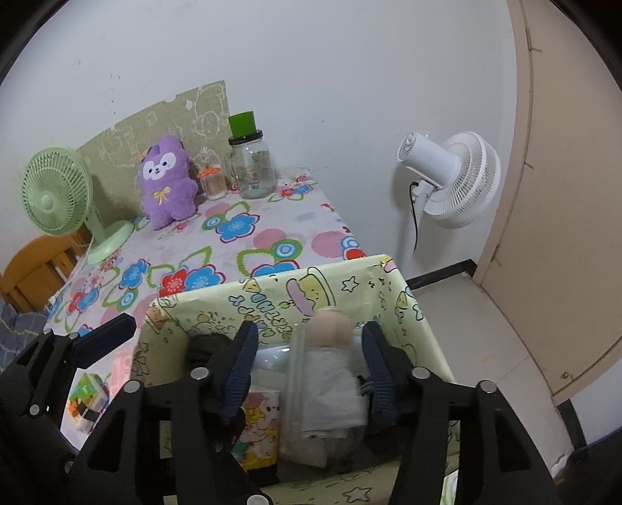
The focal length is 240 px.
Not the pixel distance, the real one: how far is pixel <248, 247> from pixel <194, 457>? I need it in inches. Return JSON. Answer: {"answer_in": 13.4}
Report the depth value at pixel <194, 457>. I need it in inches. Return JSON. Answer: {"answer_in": 1.6}
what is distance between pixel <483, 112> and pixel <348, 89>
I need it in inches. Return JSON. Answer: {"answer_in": 21.5}
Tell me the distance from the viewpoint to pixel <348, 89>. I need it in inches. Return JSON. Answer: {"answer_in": 19.3}
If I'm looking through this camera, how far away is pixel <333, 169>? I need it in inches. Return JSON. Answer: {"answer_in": 25.1}
